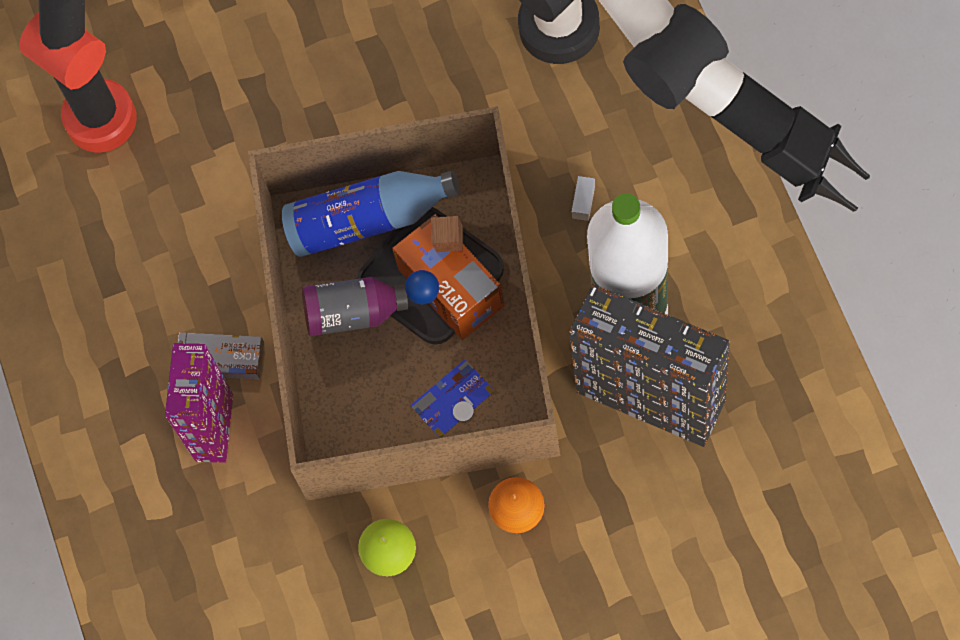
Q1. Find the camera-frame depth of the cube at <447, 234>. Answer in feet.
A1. ~8.6 ft

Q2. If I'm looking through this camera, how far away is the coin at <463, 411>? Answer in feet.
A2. ~8.7 ft

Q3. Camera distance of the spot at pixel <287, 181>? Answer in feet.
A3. ~9.0 ft

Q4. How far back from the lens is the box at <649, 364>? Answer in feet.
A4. ~8.0 ft

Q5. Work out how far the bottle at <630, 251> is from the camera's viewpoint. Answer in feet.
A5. ~8.0 ft

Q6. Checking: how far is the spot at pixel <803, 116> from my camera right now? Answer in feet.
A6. ~8.0 ft

